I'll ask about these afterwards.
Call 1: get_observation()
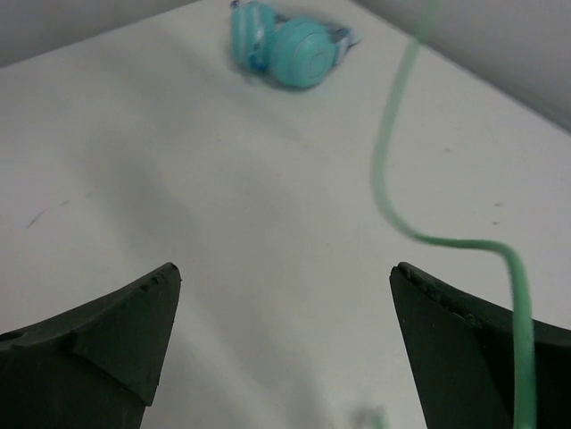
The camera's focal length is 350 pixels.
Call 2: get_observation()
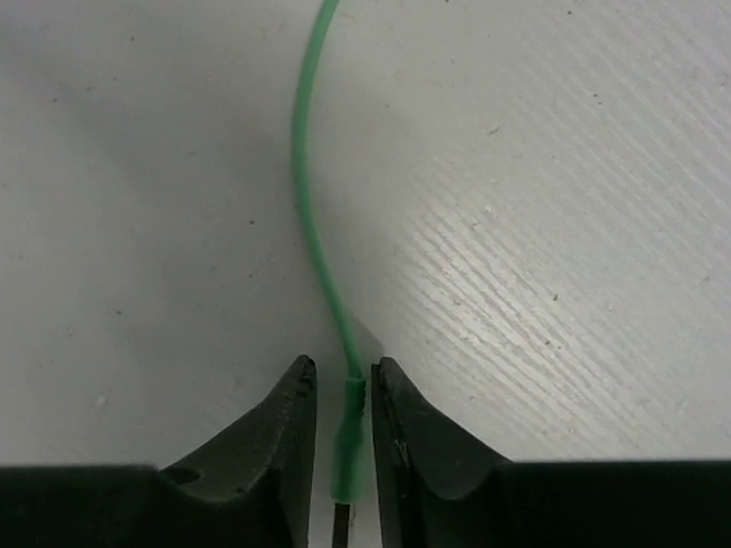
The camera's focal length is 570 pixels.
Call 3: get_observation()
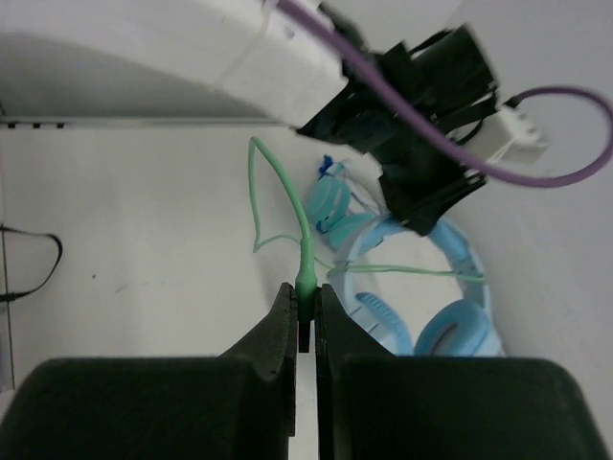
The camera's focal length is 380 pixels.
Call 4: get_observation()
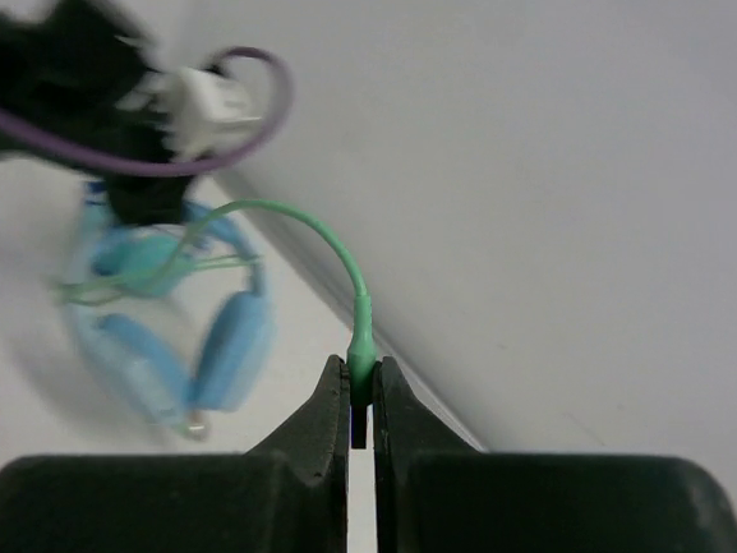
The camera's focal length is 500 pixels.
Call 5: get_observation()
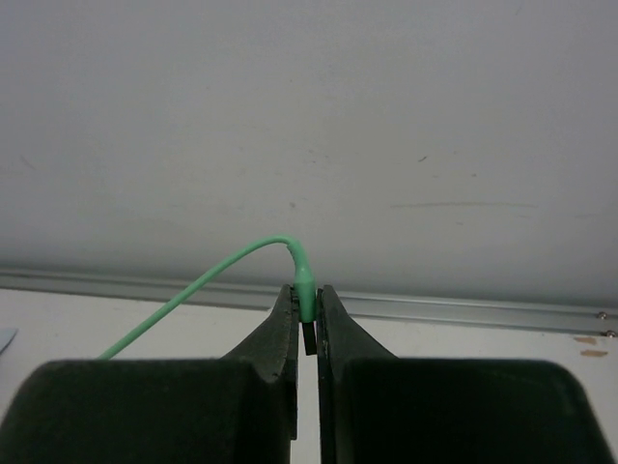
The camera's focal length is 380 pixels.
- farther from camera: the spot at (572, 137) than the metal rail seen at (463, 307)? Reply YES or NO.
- NO.
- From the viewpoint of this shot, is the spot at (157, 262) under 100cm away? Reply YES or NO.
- YES.
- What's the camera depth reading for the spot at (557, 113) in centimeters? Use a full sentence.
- From the lens, the spot at (557, 113) is about 37.9cm away.
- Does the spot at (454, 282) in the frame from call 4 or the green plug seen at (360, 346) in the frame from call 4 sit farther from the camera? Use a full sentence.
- Between the spot at (454, 282) in the frame from call 4 and the green plug seen at (360, 346) in the frame from call 4, the more distant from the lens is the spot at (454, 282) in the frame from call 4.
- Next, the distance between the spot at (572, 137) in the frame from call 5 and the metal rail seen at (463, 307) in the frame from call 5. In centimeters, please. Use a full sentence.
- The distance of the spot at (572, 137) in the frame from call 5 from the metal rail seen at (463, 307) in the frame from call 5 is about 26.5cm.
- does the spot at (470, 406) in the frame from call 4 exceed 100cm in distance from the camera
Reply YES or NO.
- NO.
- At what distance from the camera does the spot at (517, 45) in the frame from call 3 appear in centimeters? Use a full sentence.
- Seen from the camera, the spot at (517, 45) in the frame from call 3 lies at a depth of 64.6cm.
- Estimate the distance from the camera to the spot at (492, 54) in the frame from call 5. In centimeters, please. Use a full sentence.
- The z-distance from the camera to the spot at (492, 54) in the frame from call 5 is 35.5cm.
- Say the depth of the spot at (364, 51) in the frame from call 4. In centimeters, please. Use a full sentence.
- From where the picture was taken, the spot at (364, 51) in the frame from call 4 is about 70.5cm away.
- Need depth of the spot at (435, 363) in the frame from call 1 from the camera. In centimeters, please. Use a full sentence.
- Judging by eye, the spot at (435, 363) in the frame from call 1 is 10.5cm from the camera.
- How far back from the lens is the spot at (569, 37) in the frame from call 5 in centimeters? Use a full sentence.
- The spot at (569, 37) in the frame from call 5 appears at a camera distance of 33.6cm.
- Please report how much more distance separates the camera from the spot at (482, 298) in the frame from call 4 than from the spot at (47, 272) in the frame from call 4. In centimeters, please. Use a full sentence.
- From the camera, the spot at (482, 298) in the frame from call 4 is more distant than the spot at (47, 272) in the frame from call 4 by 13.0cm.
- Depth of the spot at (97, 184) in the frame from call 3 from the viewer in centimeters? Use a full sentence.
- The distance from the camera to the spot at (97, 184) in the frame from call 3 is 53.6cm.
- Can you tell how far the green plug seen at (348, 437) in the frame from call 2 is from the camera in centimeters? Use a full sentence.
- From where the picture was taken, the green plug seen at (348, 437) in the frame from call 2 is about 15.1cm away.
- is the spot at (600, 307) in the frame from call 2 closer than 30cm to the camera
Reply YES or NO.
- YES.
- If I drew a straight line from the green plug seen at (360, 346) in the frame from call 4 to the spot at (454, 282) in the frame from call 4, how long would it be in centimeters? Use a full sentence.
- The distance from the green plug seen at (360, 346) in the frame from call 4 to the spot at (454, 282) in the frame from call 4 is 64.6cm.
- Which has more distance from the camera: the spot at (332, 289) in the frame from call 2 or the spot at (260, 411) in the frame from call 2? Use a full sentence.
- Given the spot at (260, 411) in the frame from call 2 and the spot at (332, 289) in the frame from call 2, the farther one from the lens is the spot at (332, 289) in the frame from call 2.
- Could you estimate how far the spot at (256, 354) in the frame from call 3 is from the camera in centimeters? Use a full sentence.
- The range from the camera to the spot at (256, 354) in the frame from call 3 is 7.9cm.
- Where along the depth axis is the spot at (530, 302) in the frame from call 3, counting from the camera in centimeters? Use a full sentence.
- The depth at the spot at (530, 302) in the frame from call 3 is 68.6cm.
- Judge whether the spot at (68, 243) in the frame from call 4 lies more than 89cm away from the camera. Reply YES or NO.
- NO.
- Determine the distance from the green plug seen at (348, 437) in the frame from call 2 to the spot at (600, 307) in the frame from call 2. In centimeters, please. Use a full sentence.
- The 3D distance between the green plug seen at (348, 437) in the frame from call 2 and the spot at (600, 307) in the frame from call 2 comes to 7.5cm.
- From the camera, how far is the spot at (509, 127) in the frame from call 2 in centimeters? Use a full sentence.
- The picture puts the spot at (509, 127) in the frame from call 2 at a depth of 14.6cm.
